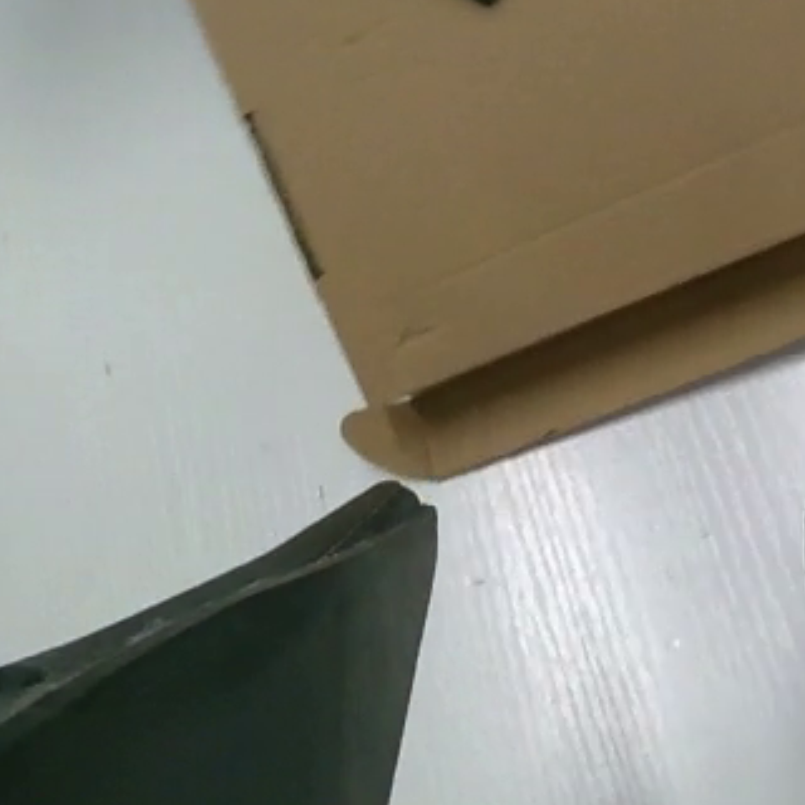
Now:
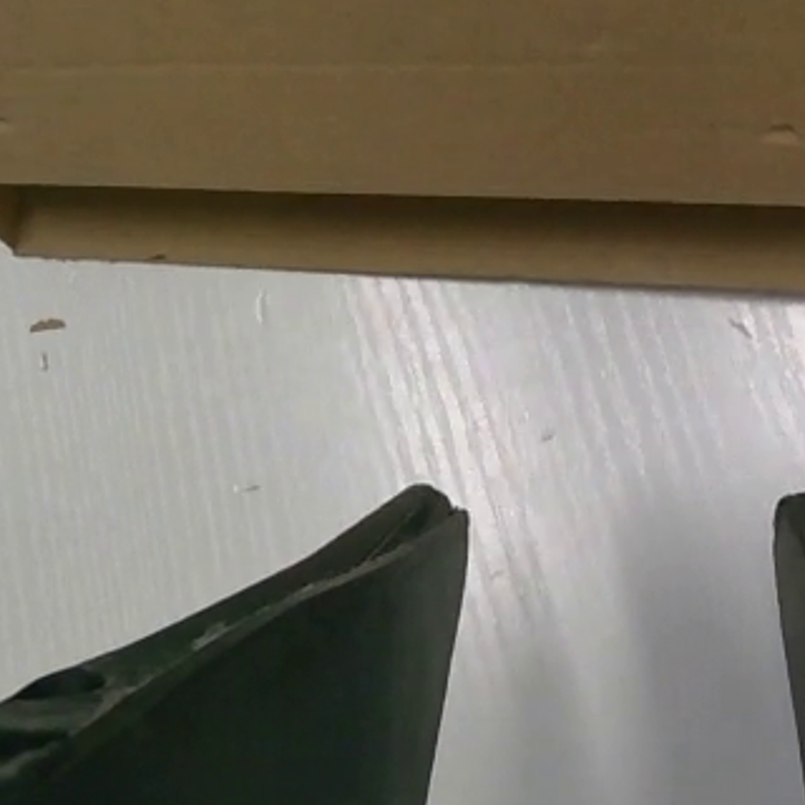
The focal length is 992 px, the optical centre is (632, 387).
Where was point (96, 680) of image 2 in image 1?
on the gripper
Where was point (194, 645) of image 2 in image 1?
on the gripper
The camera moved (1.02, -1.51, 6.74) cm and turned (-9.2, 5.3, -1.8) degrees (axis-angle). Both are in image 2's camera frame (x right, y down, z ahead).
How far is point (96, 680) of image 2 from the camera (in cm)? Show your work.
In image 1: it moves with the camera, so can't triangulate
Depth by eye ≈ 7.5 cm
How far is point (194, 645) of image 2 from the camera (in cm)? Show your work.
In image 1: it moves with the camera, so can't triangulate
Depth by eye ≈ 8.4 cm
